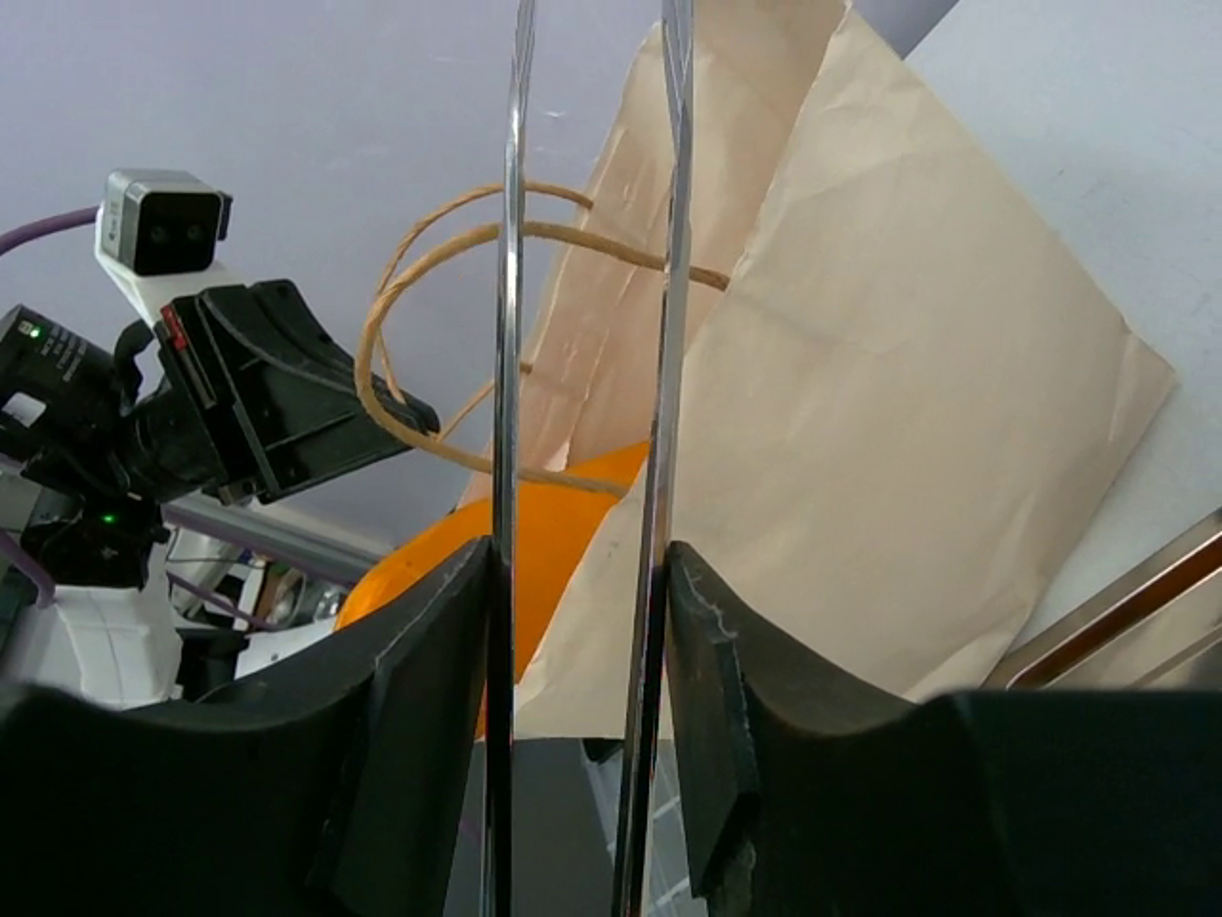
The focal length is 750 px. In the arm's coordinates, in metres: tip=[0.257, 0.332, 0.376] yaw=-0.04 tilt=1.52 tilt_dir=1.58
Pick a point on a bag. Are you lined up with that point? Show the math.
Bag: at (919, 396)
Spot straight below the gripper: (1103, 813)
Gap right in the image ≈ 0.032 m (measured in the arm's xy plane; from this camera angle, the point appears left of the landing spot)
Gap up in the image ≈ 0.110 m
Image right, in the arm's axes = (cos(yaw), sin(yaw)) = (cos(-0.04), sin(-0.04)) = (0.999, -0.040)
Image up, in the arm's axes = (-sin(yaw), cos(yaw)) = (0.040, 0.999)
Move = gap right × image right + gap up × image up = 0.032 × (0.999, -0.040) + 0.110 × (0.040, 0.999) = (0.036, 0.109) m
New position = tip + move = (0.257, 0.332) + (0.036, 0.109) = (0.293, 0.441) m
Distance to move = √(0.036² + 0.109²) = 0.115 m
Lined up (within 0.02 m)? 0.115 ≥ 0.02, so no
